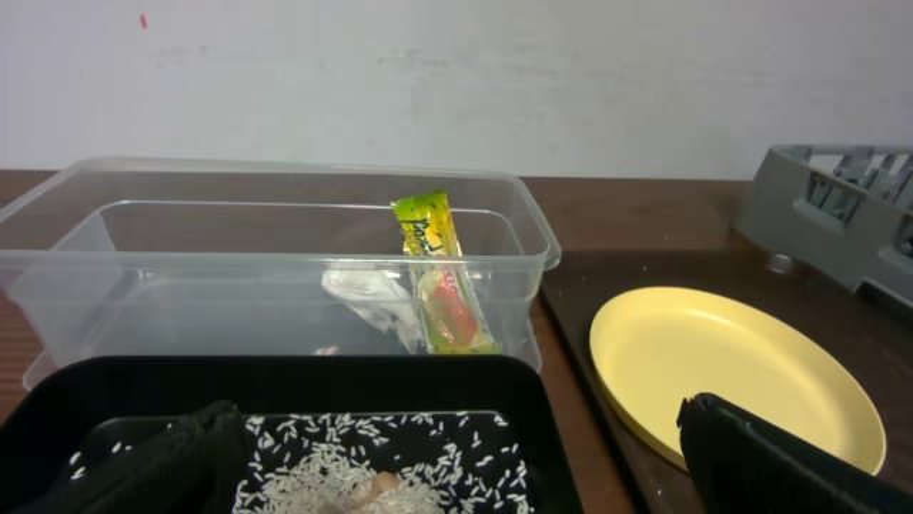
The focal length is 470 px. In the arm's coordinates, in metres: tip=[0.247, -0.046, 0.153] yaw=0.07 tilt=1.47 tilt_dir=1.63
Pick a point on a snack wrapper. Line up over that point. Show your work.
Snack wrapper: at (458, 330)
Spot straight below the gripper: below the image
Error right in the image ≈ 0.012 m
Error up in the image ≈ 0.161 m
Image right, in the arm's axes = (cos(yaw), sin(yaw)) = (cos(0.07), sin(0.07)) = (0.998, 0.070)
Image up, in the arm's axes = (-sin(yaw), cos(yaw)) = (-0.070, 0.998)
Move = error right * image right + error up * image up = 0.012 * (0.998, 0.070) + 0.161 * (-0.070, 0.998) = (0.001, 0.162) m
New position = tip + move = (0.247, -0.046) + (0.001, 0.162) = (0.248, 0.116) m
Distance to move = sqrt(0.001^2 + 0.162^2) = 0.162 m
Lined up before the move (within 0.02 m)? 0.162 >= 0.02, so no
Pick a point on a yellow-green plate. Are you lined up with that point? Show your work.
Yellow-green plate: at (682, 343)
Spot straight below the gripper: below the image
Error right in the image ≈ 0.194 m
Error up in the image ≈ 0.213 m
Image right, in the arm's axes = (cos(yaw), sin(yaw)) = (cos(0.07), sin(0.07)) = (0.998, 0.070)
Image up, in the arm's axes = (-sin(yaw), cos(yaw)) = (-0.070, 0.998)
Move = error right * image right + error up * image up = 0.194 * (0.998, 0.070) + 0.213 * (-0.070, 0.998) = (0.179, 0.226) m
New position = tip + move = (0.247, -0.046) + (0.179, 0.226) = (0.426, 0.180) m
Distance to move = sqrt(0.179^2 + 0.226^2) = 0.288 m
Lined up (within 0.02 m)? 0.288 >= 0.02, so no
